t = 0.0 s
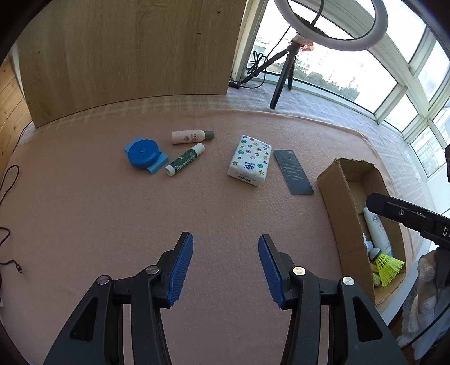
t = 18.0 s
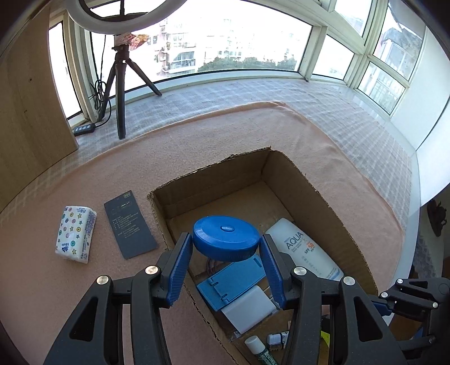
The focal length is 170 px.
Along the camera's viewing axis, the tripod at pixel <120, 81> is 24.0 cm out.
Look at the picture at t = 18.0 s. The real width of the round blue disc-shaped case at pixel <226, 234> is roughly 4.6 cm.
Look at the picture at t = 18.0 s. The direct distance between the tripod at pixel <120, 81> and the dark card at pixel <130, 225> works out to 27.3 cm.
